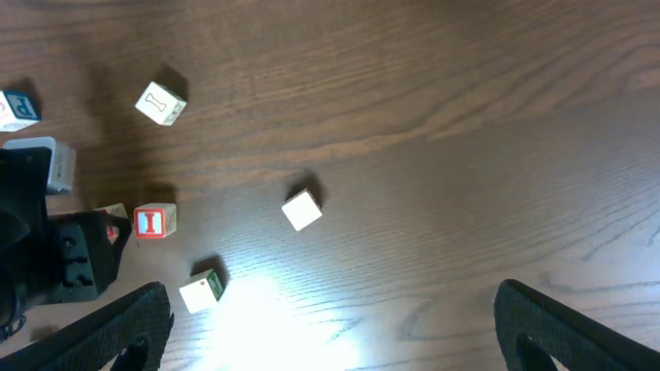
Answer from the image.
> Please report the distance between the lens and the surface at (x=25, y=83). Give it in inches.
Looks like 13.6 in.
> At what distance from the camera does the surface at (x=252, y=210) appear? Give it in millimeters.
Its depth is about 366 mm.
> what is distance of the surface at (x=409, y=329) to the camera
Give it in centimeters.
Somewhere near 38.6 cm.
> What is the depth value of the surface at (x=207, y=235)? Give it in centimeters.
It's 36.8 cm away.
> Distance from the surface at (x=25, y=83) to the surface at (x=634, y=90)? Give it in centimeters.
About 65.0 cm, straight-line.
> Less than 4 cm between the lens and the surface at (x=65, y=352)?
No
